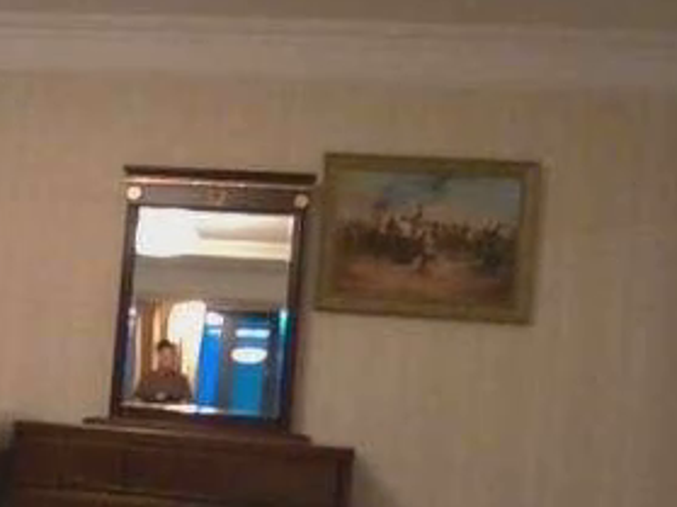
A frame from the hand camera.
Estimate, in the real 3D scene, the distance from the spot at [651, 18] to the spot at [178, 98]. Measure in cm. 169.0
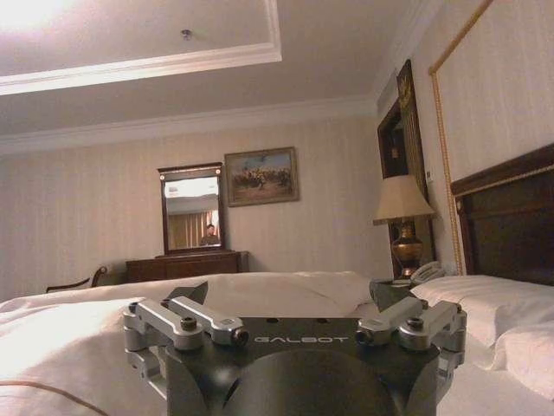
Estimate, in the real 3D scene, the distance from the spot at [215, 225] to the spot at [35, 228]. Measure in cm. 208.7
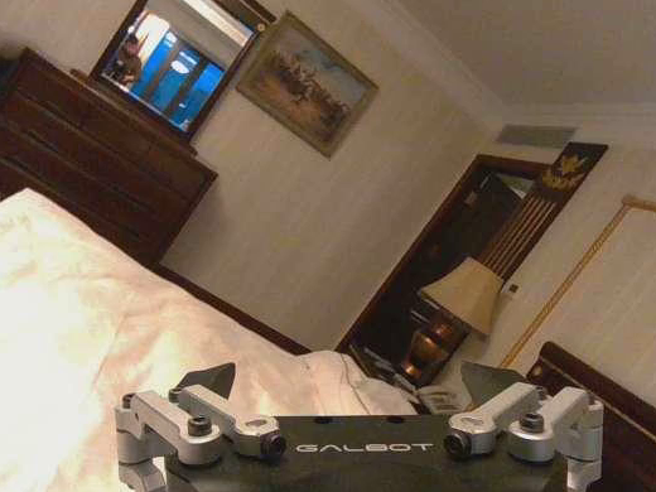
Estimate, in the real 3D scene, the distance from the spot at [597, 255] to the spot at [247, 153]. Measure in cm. 214.6
